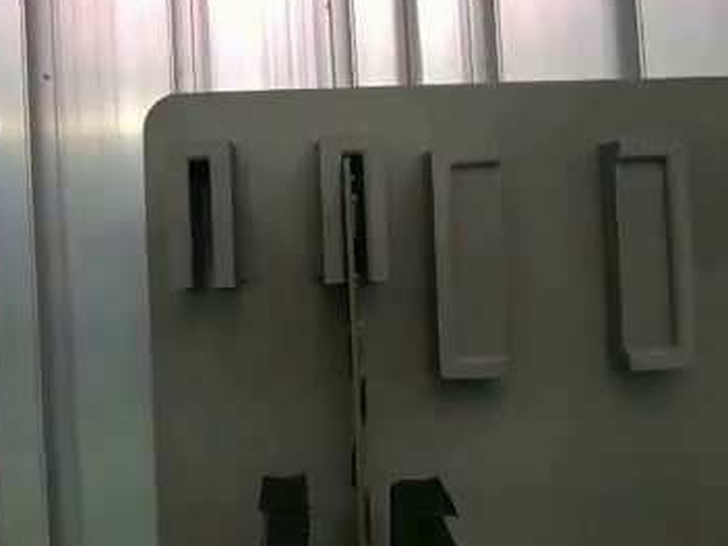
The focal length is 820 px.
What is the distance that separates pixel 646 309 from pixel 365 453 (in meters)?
0.081

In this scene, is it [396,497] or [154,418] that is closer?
[396,497]

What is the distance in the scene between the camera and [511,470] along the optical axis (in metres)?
0.222

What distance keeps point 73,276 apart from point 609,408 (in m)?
0.146

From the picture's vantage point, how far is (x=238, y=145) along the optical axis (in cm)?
21.0

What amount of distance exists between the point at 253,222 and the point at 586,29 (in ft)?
0.348

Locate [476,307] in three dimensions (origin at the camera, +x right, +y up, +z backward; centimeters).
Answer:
(2.8, -0.8, -21.0)

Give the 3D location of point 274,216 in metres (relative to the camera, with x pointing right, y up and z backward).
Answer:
(-0.024, 0.015, -0.212)

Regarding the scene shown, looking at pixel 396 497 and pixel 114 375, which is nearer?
pixel 396 497

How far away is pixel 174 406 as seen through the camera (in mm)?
213

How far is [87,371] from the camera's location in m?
0.218

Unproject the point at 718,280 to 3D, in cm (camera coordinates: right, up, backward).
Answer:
(9.4, -0.1, -22.5)

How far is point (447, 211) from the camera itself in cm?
20.7

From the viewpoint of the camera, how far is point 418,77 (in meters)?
0.223

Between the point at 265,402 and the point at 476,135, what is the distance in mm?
89

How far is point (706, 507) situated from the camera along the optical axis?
0.228m

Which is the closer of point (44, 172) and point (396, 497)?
point (396, 497)

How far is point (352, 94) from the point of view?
21.2 centimetres

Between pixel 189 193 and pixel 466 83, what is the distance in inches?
3.10

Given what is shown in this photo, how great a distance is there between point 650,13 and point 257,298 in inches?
5.28

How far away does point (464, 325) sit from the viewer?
210 mm
